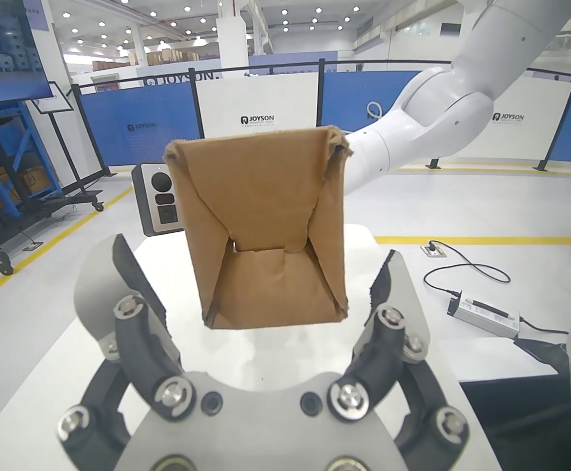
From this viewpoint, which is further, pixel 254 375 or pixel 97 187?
pixel 97 187

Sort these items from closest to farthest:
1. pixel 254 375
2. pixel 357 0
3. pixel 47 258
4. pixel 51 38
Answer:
pixel 254 375
pixel 47 258
pixel 51 38
pixel 357 0

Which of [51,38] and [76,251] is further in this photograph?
[51,38]

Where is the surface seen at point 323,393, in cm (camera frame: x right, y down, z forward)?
(1.0, 4.2, 6.1)

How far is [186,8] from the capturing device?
4.311m

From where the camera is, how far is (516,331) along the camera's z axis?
97.4 cm

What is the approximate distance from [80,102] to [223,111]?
1806 mm

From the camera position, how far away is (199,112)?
2642mm

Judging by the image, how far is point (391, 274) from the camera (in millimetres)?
105

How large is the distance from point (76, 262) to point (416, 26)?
6.960 m

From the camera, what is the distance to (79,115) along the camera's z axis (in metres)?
2.566

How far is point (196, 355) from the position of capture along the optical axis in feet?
1.052

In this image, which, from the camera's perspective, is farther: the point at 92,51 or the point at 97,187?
the point at 92,51

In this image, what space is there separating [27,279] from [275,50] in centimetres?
660.7

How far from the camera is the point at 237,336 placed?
352 mm

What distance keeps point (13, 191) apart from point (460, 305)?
3441 millimetres

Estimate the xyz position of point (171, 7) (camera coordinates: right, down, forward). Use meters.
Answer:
(-2.231, -4.527, 4.185)

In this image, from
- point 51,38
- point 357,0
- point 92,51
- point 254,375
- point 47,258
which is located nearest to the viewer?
point 254,375

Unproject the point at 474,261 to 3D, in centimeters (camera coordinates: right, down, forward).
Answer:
(115.9, 15.7, 146.7)

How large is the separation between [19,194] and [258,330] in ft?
8.940

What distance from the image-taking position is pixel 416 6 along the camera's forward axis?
4643 millimetres

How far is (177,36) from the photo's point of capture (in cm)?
465.7

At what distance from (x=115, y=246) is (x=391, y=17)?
7.293 m
